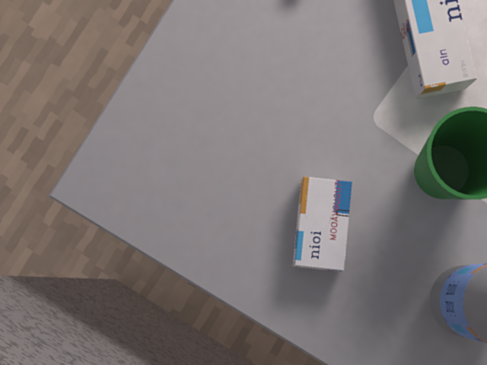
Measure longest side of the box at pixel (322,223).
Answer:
roughly 2.9 in
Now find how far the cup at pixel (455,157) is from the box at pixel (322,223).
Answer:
roughly 5.3 in
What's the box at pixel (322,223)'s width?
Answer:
roughly 1.6 in
